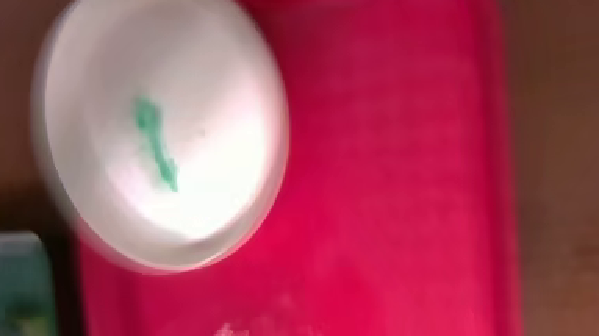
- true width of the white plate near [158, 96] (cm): 19
